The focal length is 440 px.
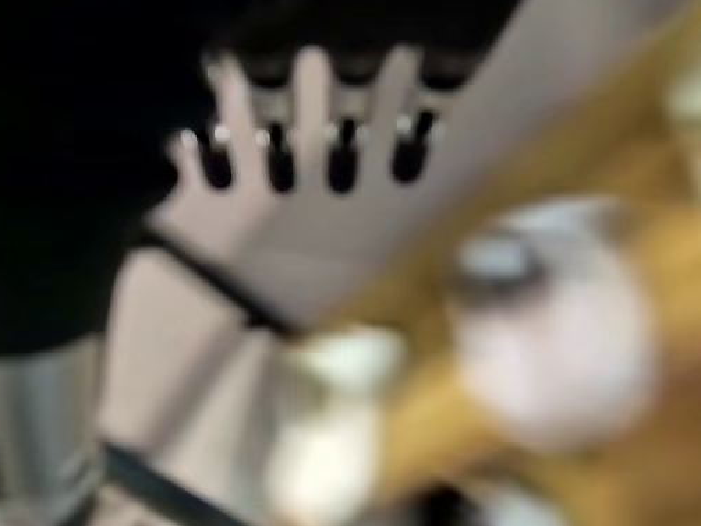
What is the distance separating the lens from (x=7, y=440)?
7.6 cm

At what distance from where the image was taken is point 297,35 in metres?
0.072

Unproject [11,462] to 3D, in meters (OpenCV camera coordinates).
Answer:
(-0.063, 0.037, 0.078)

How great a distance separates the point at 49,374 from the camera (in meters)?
0.073

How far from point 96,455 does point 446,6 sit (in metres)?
0.110

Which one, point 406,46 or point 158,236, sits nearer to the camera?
point 406,46

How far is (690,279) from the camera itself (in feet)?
0.703

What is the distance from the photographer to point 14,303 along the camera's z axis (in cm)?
6.3

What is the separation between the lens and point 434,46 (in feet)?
0.261

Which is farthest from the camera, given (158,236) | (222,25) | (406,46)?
(158,236)

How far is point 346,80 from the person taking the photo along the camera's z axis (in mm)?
133

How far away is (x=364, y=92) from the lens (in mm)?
140

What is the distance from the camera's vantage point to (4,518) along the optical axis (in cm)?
8.4

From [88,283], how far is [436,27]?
0.234 feet

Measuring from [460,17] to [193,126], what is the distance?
0.157ft

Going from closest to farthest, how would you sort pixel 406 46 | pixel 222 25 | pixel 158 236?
pixel 222 25 < pixel 406 46 < pixel 158 236

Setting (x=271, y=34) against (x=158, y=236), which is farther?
(x=158, y=236)

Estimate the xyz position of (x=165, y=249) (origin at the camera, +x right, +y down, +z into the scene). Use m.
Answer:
(-0.294, -0.023, 0.678)

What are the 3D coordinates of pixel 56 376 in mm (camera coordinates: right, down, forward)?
(-51, 20, 73)

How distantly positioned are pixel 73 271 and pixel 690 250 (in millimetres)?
249

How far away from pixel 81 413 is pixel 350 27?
86 mm
